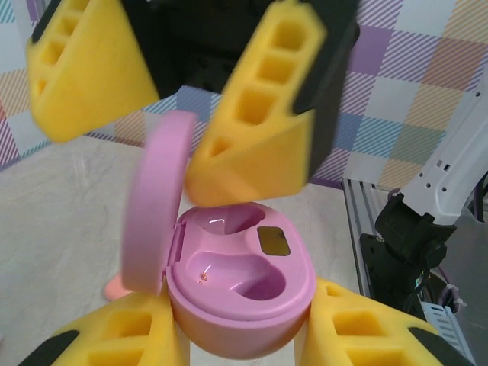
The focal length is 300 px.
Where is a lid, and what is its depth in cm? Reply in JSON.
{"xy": [156, 202], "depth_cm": 5.5}
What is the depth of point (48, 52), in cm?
11.4
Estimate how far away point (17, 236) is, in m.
0.465
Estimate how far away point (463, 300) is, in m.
0.474
